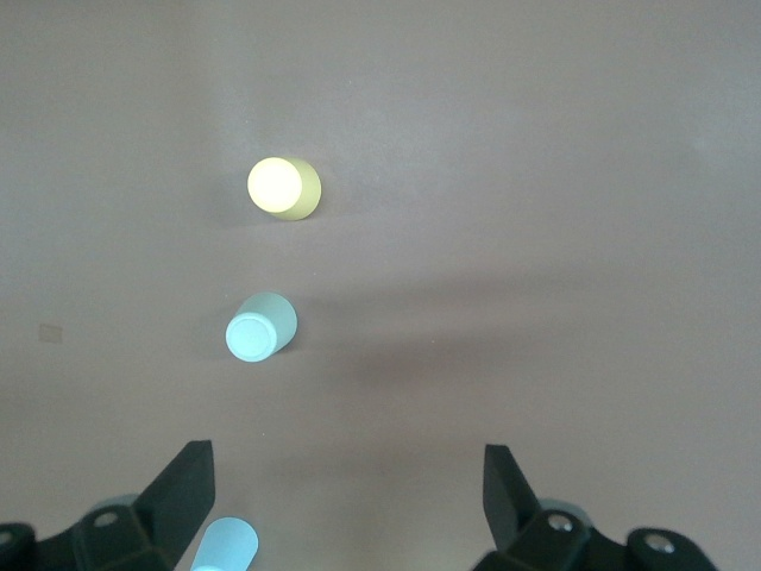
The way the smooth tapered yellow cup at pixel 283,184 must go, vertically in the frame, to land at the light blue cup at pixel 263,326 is down.
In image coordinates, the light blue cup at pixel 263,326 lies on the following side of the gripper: left.
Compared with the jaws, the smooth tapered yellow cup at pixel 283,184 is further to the left in the image.
